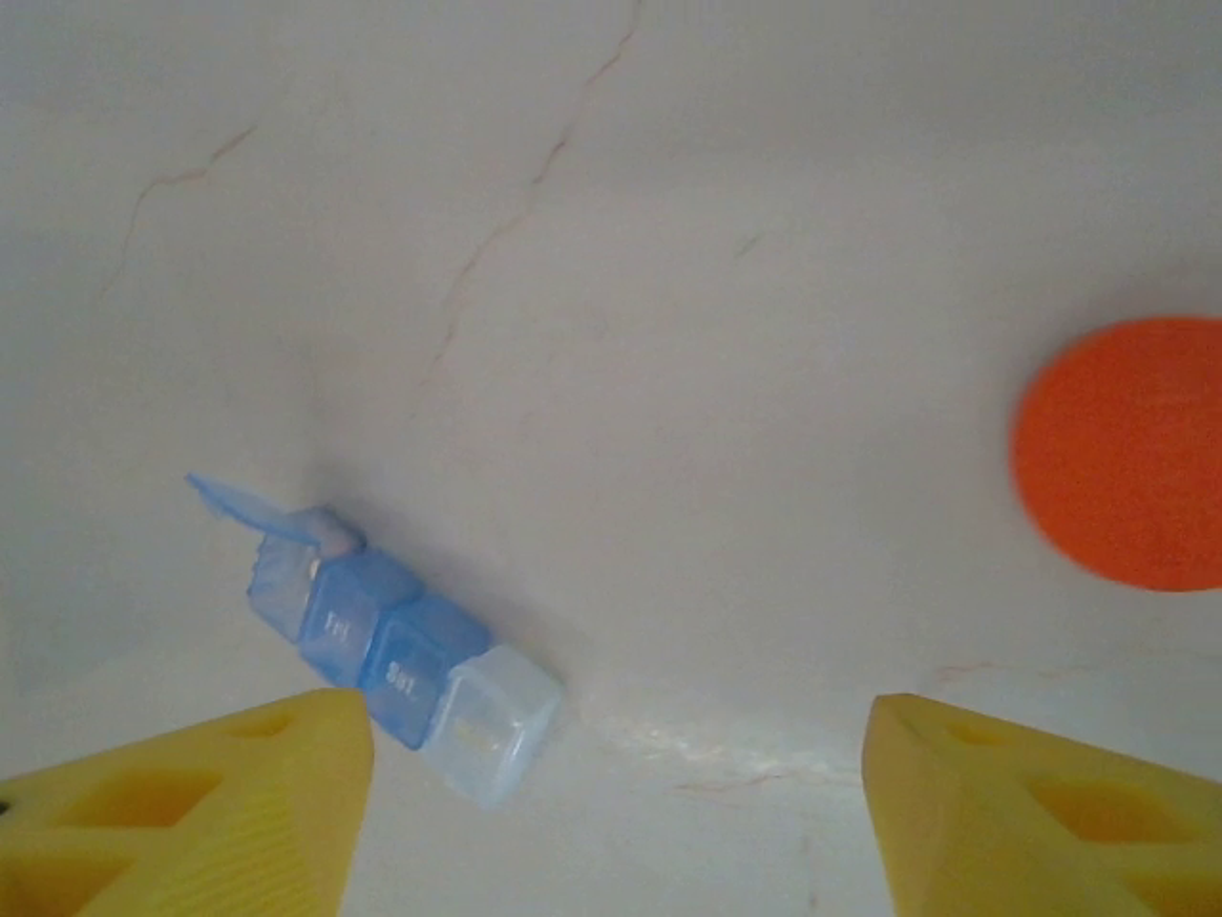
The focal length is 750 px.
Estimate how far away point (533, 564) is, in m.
0.225
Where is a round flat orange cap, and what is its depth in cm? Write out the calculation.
Position in the image: (1127, 449)
Endpoints: (1115, 323), (1115, 581)
Span in pixels = 581 - 323 = 258 px
Real span ≈ 5.1 cm
Depth = focal length × real span / span in pixels = 750 × 5.1 / 258 = 14.8 cm
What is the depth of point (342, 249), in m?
0.243
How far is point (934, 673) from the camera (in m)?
0.175
